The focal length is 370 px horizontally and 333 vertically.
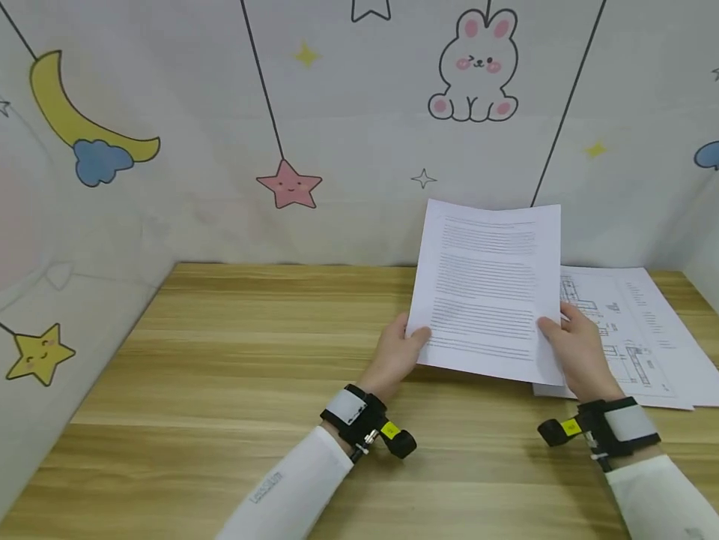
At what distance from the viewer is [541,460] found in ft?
1.489

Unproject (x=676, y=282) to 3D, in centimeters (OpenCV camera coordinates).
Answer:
(60.5, 2.7, 67.6)

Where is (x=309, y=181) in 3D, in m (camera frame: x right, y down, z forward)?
(-0.080, -0.158, 0.593)

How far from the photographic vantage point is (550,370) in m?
0.475

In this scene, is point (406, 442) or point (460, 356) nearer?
point (406, 442)

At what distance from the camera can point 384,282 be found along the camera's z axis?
699 millimetres

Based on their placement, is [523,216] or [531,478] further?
[523,216]

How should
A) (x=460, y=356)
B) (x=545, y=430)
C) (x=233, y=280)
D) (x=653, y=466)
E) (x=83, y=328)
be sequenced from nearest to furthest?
(x=653, y=466), (x=545, y=430), (x=460, y=356), (x=83, y=328), (x=233, y=280)

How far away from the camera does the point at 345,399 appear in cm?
41.7

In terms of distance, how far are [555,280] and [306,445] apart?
0.402 meters

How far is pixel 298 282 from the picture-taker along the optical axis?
27.63 inches

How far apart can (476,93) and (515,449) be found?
51.9 cm

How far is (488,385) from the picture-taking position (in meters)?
0.524

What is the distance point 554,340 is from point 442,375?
0.164 m

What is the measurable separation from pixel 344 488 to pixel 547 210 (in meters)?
0.508

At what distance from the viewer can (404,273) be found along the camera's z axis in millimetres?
727

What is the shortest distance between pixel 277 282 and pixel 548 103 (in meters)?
0.542

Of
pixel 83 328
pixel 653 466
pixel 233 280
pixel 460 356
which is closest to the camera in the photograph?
pixel 653 466

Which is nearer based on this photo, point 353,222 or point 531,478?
point 531,478

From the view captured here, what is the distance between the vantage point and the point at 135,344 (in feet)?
2.011

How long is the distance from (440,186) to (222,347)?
1.497 ft

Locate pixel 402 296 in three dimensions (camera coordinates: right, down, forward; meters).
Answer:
(0.077, 0.054, 0.663)

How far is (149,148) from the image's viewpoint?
595mm
